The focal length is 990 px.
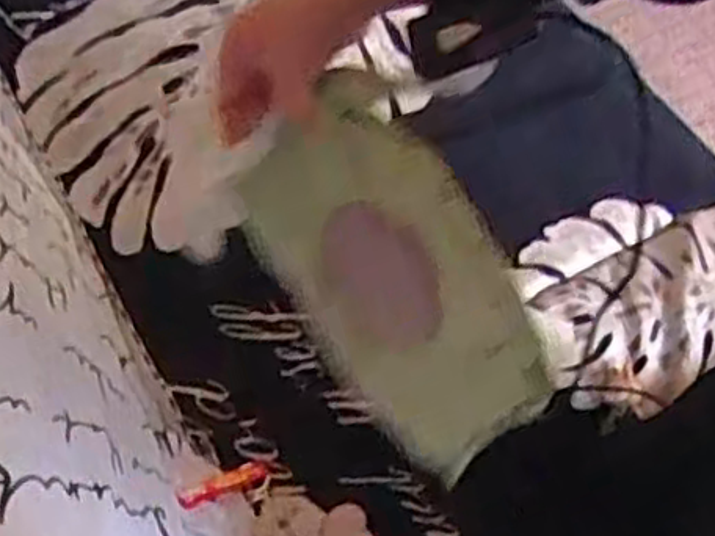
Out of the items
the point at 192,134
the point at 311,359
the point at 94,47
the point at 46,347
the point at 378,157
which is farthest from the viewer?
the point at 94,47

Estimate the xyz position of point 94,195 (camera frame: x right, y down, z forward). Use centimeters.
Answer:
(-28.7, -8.0, 108.8)

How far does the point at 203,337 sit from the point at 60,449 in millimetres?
442

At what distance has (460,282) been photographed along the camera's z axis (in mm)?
619

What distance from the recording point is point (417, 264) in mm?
626

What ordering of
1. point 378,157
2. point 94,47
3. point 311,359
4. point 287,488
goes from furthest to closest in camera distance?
point 94,47 > point 311,359 > point 287,488 > point 378,157

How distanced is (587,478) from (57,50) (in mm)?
807

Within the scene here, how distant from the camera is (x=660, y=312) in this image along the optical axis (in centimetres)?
104.5

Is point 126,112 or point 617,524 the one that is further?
point 126,112

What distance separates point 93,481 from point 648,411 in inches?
22.81

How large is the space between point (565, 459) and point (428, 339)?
0.343 m

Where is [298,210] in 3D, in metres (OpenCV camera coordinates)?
(-0.037, -0.036, 0.628)

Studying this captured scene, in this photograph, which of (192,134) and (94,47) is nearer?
(192,134)

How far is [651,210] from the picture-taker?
3.672 ft

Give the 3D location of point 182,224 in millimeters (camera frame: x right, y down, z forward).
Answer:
(-177, -44, 1009)

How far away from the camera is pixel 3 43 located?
1253mm

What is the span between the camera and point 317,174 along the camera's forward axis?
0.616 meters

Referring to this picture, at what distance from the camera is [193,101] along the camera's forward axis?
3.780 ft

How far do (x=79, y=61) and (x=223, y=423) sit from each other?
0.531 m

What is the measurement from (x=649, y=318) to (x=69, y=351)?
1.942 ft

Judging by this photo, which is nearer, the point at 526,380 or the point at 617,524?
the point at 526,380

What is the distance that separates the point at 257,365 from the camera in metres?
1.081

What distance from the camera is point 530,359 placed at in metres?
0.614
